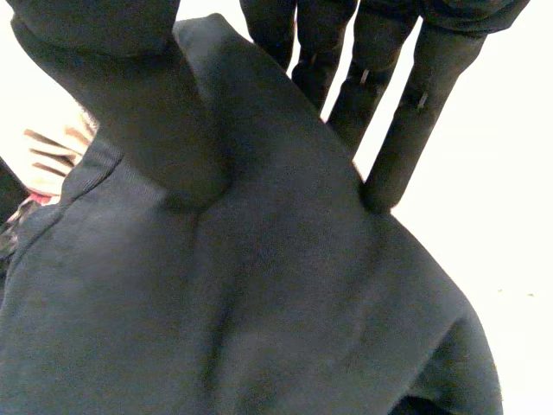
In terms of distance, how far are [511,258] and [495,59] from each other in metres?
0.32

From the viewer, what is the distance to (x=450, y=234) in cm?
59.9

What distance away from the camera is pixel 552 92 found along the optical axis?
52.0 cm

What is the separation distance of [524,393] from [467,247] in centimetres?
22.7

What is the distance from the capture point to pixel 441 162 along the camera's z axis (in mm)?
614

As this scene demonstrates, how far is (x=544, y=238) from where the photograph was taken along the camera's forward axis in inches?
20.23

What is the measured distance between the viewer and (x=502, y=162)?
0.56 m

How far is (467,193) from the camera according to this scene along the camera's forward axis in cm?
58.7

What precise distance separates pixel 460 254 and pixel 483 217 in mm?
73

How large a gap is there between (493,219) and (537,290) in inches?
4.77

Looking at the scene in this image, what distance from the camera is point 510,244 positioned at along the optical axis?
54.1 centimetres

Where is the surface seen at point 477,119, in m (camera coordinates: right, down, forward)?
(0.349, -0.145, 0.578)

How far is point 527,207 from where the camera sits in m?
0.53

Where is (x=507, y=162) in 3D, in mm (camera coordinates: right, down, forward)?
(382, -70, 551)

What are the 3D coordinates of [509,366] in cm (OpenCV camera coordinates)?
(36.7, 25.1, 52.4)

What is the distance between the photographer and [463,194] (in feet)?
1.94
